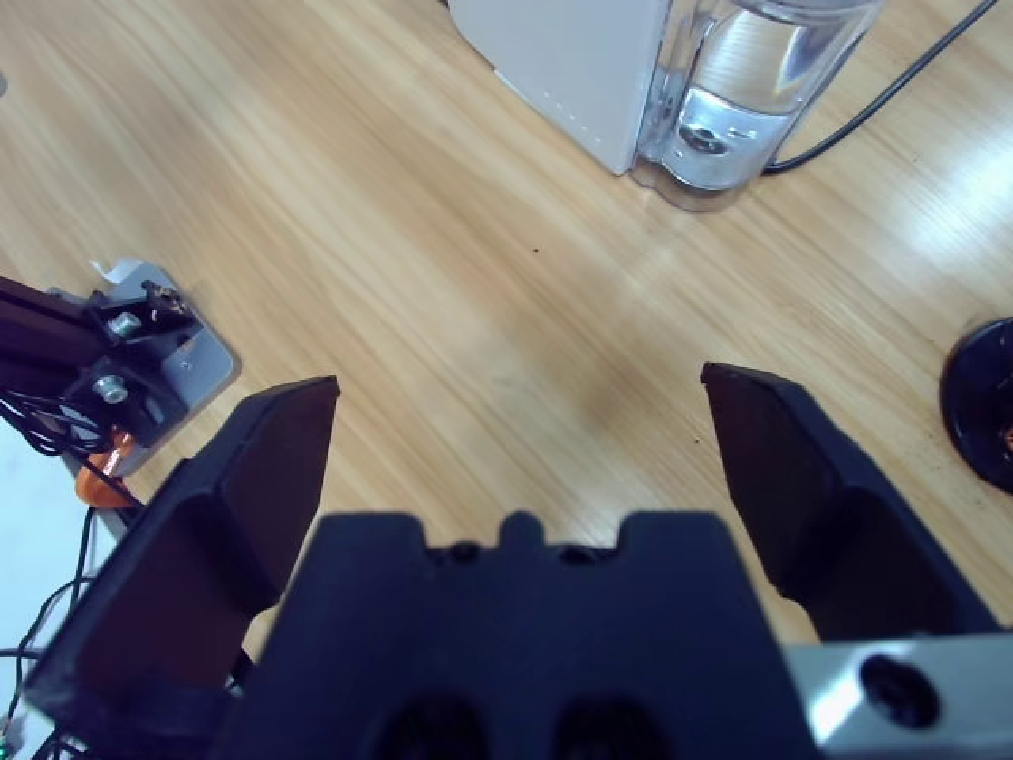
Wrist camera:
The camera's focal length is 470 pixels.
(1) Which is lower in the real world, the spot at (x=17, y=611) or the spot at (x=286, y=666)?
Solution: The spot at (x=17, y=611) is lower.
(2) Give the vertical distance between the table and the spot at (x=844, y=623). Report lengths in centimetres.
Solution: Its height is 21.1cm.
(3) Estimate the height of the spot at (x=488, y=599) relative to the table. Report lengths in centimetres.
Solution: Its height is 24.4cm.
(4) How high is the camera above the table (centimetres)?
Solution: The camera is at 29.5cm.
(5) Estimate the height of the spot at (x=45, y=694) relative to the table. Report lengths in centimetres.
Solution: Its height is 24.7cm.
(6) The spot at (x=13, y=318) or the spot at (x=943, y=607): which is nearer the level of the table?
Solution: The spot at (x=13, y=318) is lower.
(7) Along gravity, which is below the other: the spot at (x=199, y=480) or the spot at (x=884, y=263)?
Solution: It's the spot at (x=884, y=263).
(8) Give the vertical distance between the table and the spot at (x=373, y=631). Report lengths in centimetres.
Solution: It's 24.6cm up.
